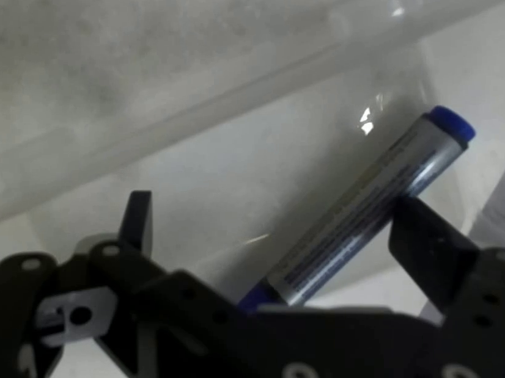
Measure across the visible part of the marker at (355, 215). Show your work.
Physical size ~ 1.8 cm
Edge pixels: (339, 199), (374, 235)
Size in pixels = sqrt((374 - 339)**2 + (235 - 199)**2) = 50 px
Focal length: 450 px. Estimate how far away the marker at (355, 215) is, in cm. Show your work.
Distance = focal length * physical size / size in pixels = 450 * 1.8 / 50 = 16.2 cm
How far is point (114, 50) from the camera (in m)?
0.157
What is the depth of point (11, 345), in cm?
8.2
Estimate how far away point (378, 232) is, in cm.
16.9
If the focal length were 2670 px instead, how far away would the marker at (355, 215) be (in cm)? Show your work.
Distance = focal length * physical size / size in pixels = 2670 * 1.8 / 50 = 96.1 cm
